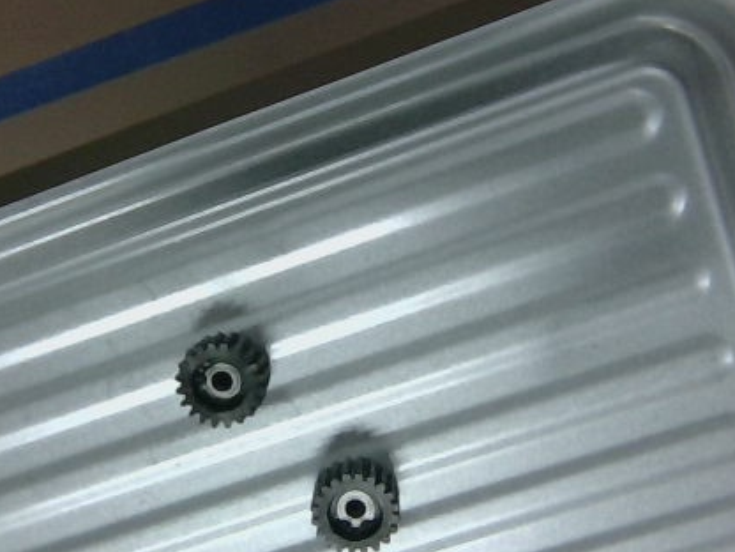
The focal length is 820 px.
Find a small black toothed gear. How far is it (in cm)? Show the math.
Pixel: (356, 505)
Edges: (355, 459), (355, 551)
Span in pixels = 551 − 459 = 92 px
Actual span ≈ 2.1 cm
Distance = focal length × actual span ÷ span in pixels = 820 × 2.1 ÷ 92 = 18.7 cm
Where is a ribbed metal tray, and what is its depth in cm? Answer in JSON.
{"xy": [532, 257], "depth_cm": 19.4}
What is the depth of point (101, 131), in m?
0.200
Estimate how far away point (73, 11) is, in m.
0.196
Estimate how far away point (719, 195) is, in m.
0.189
